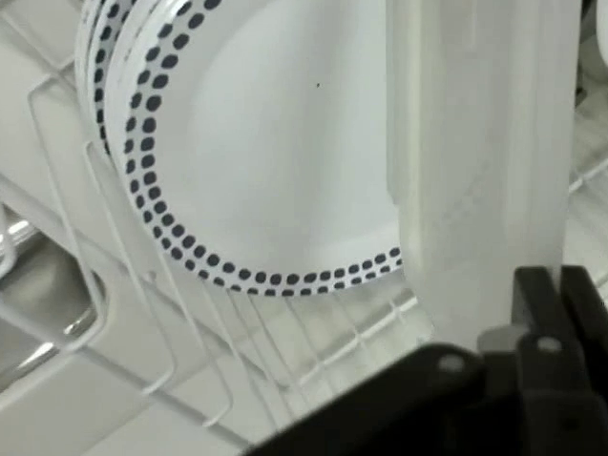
Query: Depth estimate for pixel 101,22, please. Roughly is fine.
Result: 36cm
Query: From where this photo was taken, how far away is pixel 558,257? Roughly is fine.
Result: 17cm
Query: Give the depth of pixel 267,97 relative to the camera. Roughly is fine.
Result: 38cm
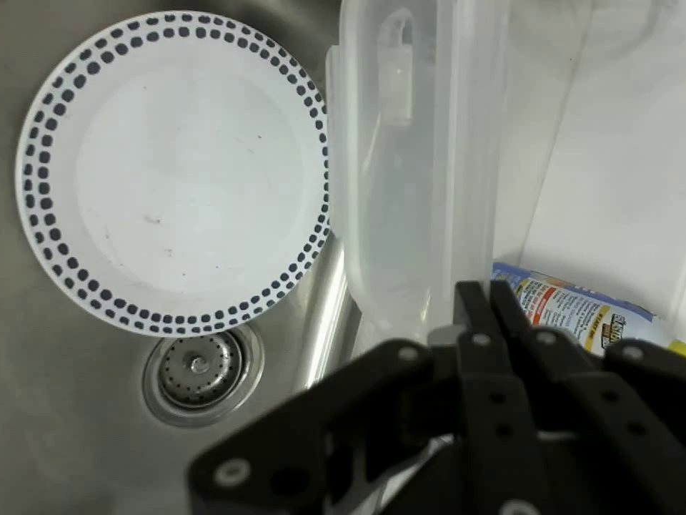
Query: Depth estimate for pixel 570,24, please. Roughly is fine.
Result: 49cm
Query: From where this photo was taken, how far away is pixel 314,449? Roughly is fine.
Result: 9cm
Query: Give the depth of pixel 330,335 relative to the camera. Roughly is fine.
Result: 59cm
